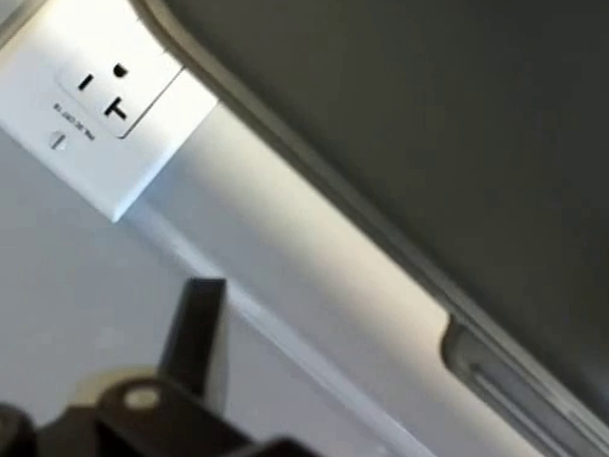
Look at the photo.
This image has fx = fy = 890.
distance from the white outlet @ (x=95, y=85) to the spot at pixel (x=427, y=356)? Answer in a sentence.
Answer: I get 181 millimeters.
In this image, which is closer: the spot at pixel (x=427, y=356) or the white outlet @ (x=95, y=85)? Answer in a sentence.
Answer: The white outlet @ (x=95, y=85) is in front.
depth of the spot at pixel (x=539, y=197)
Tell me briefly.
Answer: About 169 millimeters from the camera.
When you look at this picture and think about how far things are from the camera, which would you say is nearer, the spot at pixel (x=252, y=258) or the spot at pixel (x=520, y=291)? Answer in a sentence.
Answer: The spot at pixel (x=520, y=291) sits closer.
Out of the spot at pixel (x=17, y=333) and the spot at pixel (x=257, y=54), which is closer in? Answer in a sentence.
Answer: Pretty sure it's the spot at pixel (x=257, y=54).
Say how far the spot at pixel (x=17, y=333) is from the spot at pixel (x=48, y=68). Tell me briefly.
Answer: Best guess: 95 millimeters.
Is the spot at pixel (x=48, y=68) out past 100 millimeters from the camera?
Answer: Yes
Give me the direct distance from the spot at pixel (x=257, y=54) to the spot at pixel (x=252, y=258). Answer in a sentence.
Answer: They're about 202 millimeters apart.
